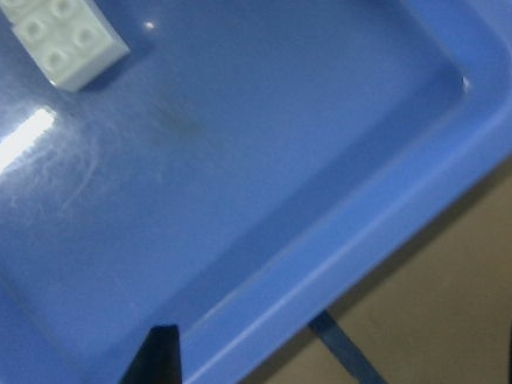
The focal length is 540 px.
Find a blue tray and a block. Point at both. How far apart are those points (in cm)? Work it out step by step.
Blue tray: pixel (329, 72), depth ≈ 24.0 cm
Block: pixel (70, 40), depth ≈ 22.5 cm
Gap in the image plane ≈ 10.9 cm
Depth gap = 24.0 - 22.5 = 1.5 cm
Total distance = √(gap in the image plane² + depth gap²) = √(10.9² + 1.5²) = 11.0 cm
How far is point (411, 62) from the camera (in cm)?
23.8
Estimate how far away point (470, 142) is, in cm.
20.7
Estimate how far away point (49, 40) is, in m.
0.226
